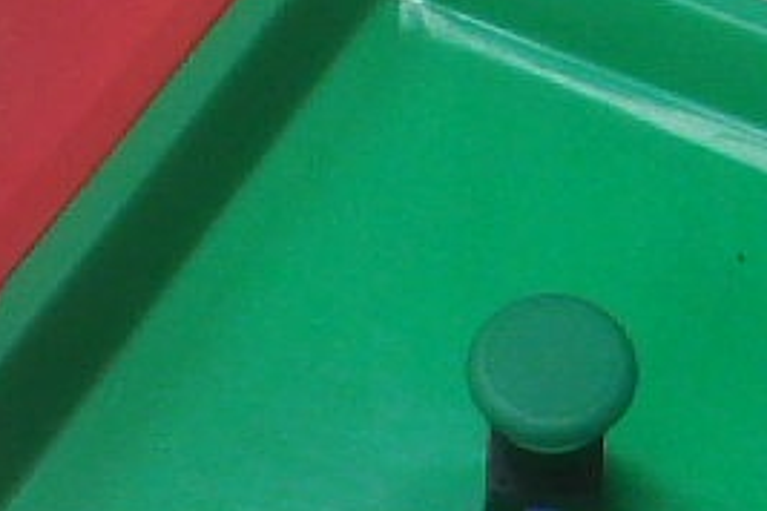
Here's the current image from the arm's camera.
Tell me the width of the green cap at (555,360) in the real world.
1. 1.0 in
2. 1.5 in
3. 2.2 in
2
